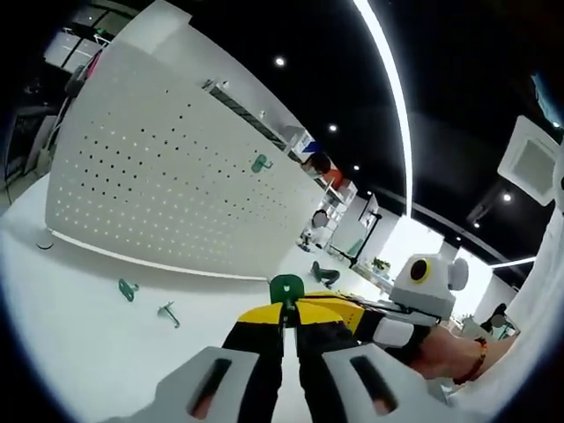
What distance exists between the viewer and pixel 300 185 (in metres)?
0.535

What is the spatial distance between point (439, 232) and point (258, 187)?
6.119 meters

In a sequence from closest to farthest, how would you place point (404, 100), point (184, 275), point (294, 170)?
point (184, 275) < point (294, 170) < point (404, 100)

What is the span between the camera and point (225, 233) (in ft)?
1.423

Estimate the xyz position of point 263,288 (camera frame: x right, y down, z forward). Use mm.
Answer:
(-71, 232, 561)

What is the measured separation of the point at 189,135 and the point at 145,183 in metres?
0.118

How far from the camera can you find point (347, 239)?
529.8 cm

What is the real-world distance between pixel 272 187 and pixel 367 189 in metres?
5.503

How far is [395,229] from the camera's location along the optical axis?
16.739 feet

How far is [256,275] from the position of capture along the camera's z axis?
58.6cm

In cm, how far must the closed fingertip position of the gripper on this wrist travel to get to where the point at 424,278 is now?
14.5

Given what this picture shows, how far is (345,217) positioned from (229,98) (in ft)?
15.503

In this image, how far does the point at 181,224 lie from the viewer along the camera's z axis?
348mm

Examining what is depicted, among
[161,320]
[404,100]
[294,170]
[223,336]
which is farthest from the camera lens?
[404,100]

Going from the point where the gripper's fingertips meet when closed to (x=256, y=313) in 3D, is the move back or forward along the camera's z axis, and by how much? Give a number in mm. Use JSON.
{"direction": "back", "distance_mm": 36}

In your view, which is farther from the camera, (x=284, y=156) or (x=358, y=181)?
(x=358, y=181)

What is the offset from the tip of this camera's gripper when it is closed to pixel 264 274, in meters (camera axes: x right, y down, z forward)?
(-0.071, 0.150, 0.489)

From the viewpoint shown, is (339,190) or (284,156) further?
(339,190)

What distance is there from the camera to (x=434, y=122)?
1746mm

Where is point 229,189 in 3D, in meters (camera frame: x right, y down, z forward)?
(-0.123, -0.058, 0.391)

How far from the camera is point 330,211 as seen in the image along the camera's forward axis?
4.488 m

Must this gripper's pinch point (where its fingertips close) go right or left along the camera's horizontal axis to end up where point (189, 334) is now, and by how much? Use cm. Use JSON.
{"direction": "left", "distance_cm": 16.1}

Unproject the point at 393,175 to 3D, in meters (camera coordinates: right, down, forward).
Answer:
(2.538, -0.944, 3.821)

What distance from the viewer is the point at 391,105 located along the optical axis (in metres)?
2.074

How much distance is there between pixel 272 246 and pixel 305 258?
29.44 inches

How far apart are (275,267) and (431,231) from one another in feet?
19.381

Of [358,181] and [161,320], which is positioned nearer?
[161,320]
